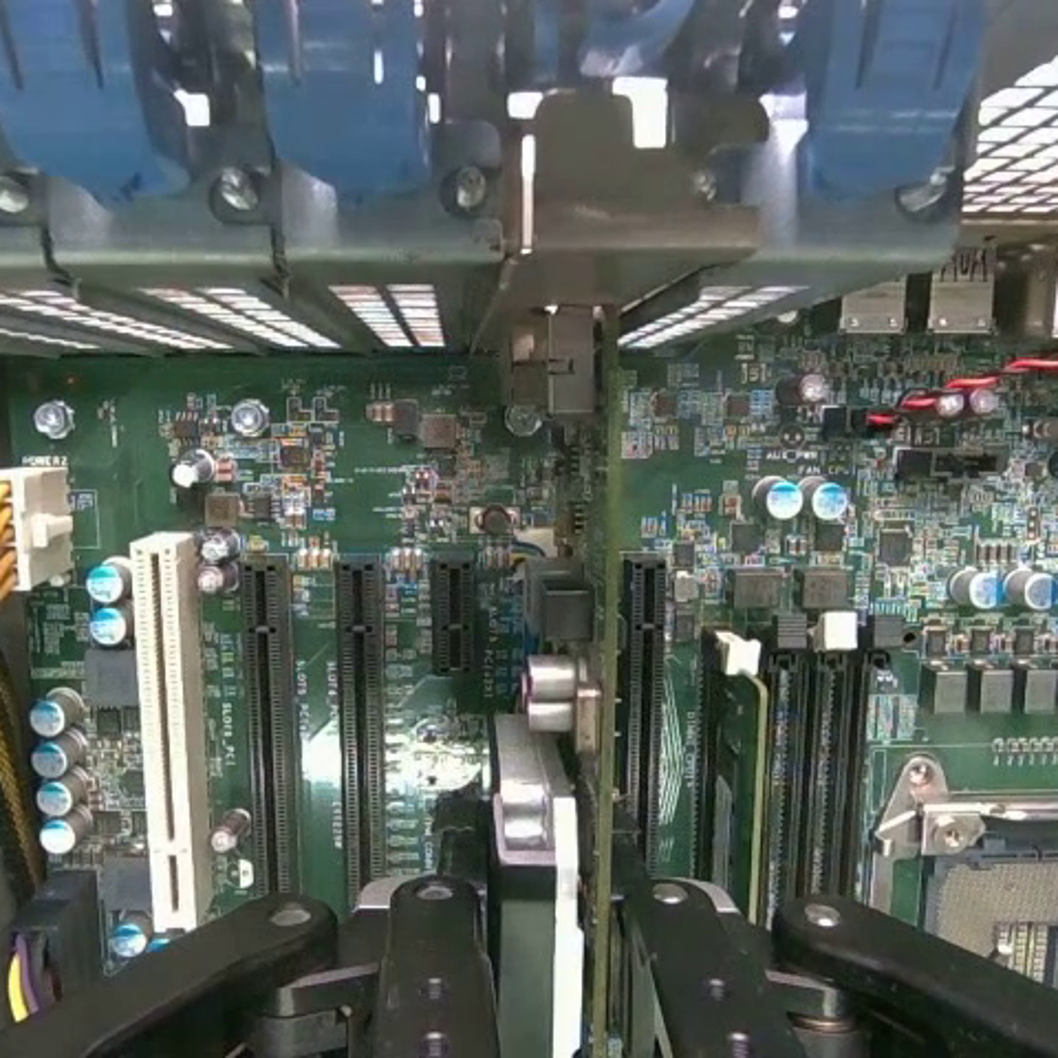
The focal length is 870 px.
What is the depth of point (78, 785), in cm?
19.3
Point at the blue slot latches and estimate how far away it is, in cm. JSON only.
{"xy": [336, 100], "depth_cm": 6.4}
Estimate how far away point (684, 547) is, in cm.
19.2
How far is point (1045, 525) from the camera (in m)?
0.19
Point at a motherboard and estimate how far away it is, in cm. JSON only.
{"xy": [380, 472], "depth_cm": 19.0}
